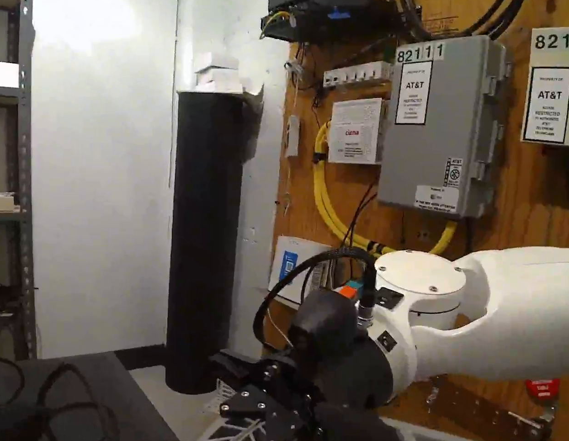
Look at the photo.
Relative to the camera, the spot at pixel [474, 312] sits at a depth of 0.374 m.
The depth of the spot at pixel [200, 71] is 1.810 m.
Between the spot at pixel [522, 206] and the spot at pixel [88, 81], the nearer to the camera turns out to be the spot at pixel [522, 206].
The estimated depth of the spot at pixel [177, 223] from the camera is 1.808 m.
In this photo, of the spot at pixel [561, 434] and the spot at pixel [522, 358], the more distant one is the spot at pixel [561, 434].
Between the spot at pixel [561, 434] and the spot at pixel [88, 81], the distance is 1.853 m.
